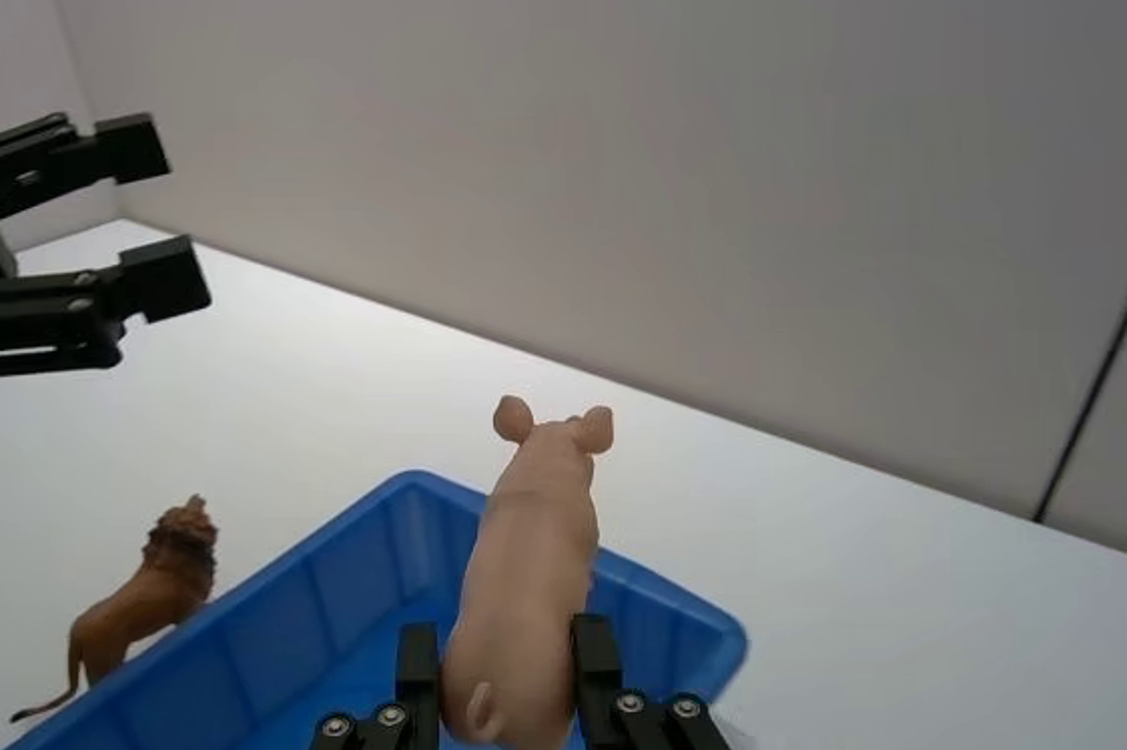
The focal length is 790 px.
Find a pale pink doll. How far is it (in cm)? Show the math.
Pixel: (526, 570)
Endpoints: (463, 581), (586, 600)
Apparent span = √((586 - 463)² + (600 - 581)²) = 124 px
Physical span ≈ 2.7 cm
Depth = focal length · physical span / apparent span = 790 · 2.7 / 124 = 17.2 cm
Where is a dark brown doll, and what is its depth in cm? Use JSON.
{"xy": [147, 604], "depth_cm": 35.4}
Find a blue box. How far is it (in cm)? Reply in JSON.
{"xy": [247, 650], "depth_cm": 32.7}
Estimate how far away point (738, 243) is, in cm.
46.9
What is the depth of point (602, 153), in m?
0.496
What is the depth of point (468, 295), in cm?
63.0
